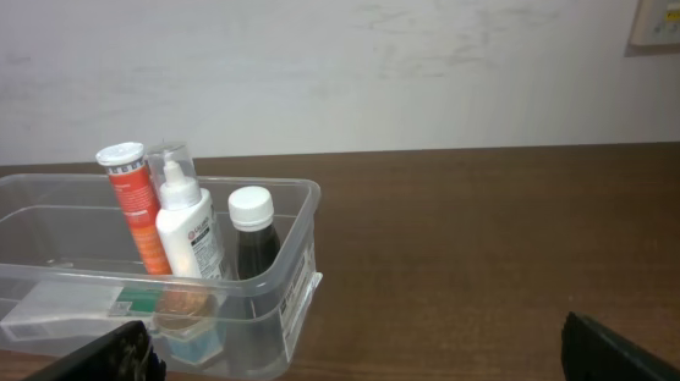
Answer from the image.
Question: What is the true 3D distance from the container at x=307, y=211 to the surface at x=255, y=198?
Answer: around 4.0 cm

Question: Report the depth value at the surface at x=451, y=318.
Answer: around 31.7 cm

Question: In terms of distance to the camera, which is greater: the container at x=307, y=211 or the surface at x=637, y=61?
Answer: the surface at x=637, y=61

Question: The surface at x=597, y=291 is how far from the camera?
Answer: around 33.3 cm

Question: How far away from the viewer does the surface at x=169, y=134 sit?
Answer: around 64.6 cm

